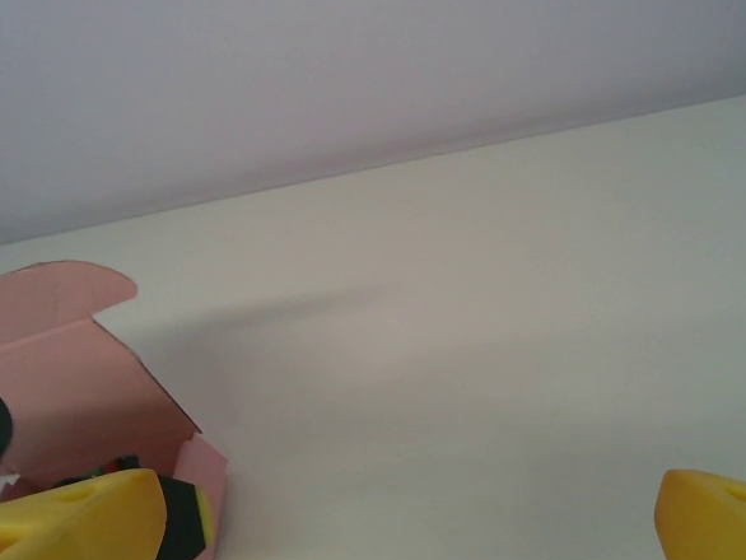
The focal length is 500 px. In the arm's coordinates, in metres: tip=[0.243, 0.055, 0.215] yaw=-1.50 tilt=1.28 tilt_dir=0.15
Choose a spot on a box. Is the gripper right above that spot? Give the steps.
Box: at (89, 392)
Spot straight below the gripper: below the picture
Gap right in the picture ≈ -0.229 m
Gap up in the picture ≈ 0.135 m
Picture right, in the arm's axes = (cos(yaw), sin(yaw)) = (cos(-1.50), sin(-1.50)) = (0.071, -0.997)
Picture up, in the arm's axes = (-sin(yaw), cos(yaw)) = (0.997, 0.071)
Move = gap right × picture right + gap up × picture up = -0.229 × (0.071, -0.997) + 0.135 × (0.997, 0.071) = (0.118, 0.238) m
Goal = tip + move = (0.243, 0.055) + (0.118, 0.238) = (0.361, 0.293) m
Length of the move = √(0.118² + 0.238²) = 0.266 m
Lined up (within 0.02 m)? 0.266 ≥ 0.02, so no
